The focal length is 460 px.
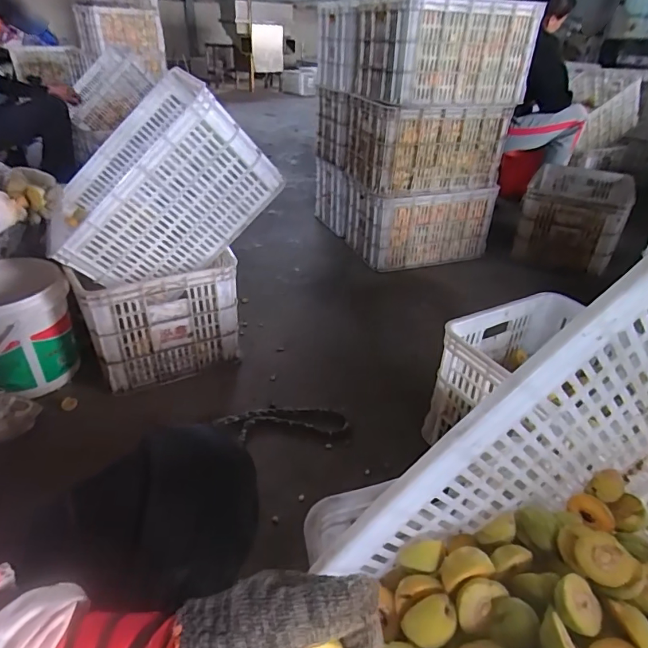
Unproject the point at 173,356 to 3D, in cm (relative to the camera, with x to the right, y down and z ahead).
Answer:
(-36.7, 8.0, 111.8)

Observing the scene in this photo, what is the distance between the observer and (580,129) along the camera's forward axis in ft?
7.268

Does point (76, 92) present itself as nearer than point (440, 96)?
No

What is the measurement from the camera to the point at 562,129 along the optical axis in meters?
2.116

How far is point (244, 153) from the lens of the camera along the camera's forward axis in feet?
3.451

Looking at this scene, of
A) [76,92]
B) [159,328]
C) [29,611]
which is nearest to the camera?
[29,611]

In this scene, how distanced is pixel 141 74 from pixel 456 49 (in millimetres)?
1462

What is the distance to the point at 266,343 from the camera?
1.281m

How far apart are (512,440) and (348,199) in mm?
1511

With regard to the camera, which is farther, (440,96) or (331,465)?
(440,96)

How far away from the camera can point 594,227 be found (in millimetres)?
1600

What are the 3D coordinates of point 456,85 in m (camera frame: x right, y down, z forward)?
(0.411, -0.741, 1.428)

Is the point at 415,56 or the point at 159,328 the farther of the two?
the point at 415,56

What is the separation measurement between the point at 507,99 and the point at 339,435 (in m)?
1.220

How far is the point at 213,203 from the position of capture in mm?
1071

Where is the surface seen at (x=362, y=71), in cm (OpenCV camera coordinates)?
(12.0, -79.1, 144.1)

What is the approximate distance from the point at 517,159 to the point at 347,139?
957 mm

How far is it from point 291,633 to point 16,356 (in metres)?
1.036

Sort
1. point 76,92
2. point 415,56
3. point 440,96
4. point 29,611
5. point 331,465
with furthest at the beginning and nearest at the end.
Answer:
point 76,92 → point 440,96 → point 415,56 → point 331,465 → point 29,611

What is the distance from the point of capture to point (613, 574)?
0.421m

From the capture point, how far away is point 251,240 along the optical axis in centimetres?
188.5

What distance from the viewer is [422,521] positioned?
0.455 meters

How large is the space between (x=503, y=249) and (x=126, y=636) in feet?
5.848
